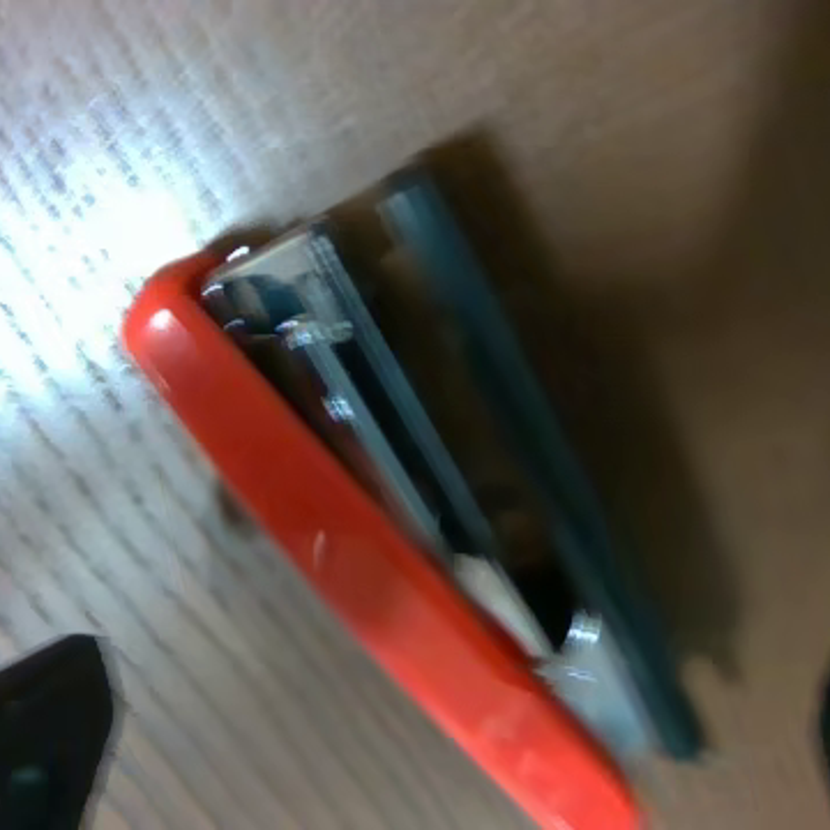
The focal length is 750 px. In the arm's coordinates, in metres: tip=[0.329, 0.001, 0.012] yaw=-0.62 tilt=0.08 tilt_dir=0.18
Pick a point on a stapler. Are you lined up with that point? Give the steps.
Stapler: at (323, 344)
Spot straight below the gripper: (451, 666)
Gap right in the image ≈ -0.014 m
Gap up in the image ≈ 0.042 m
Image right, in the arm's axes = (cos(yaw), sin(yaw)) = (cos(-0.62), sin(-0.62)) = (0.814, -0.581)
Image up, in the arm's axes = (-sin(yaw), cos(yaw)) = (0.581, 0.814)
Move = gap right × image right + gap up × image up = -0.014 × (0.814, -0.581) + 0.042 × (0.581, 0.814) = (0.013, 0.042) m
New position = tip + move = (0.329, 0.001) + (0.013, 0.042) = (0.342, 0.043) m
Length of the move = √(0.013² + 0.042²) = 0.044 m
Lined up (within 0.02 m)? 0.044 ≥ 0.02, so no
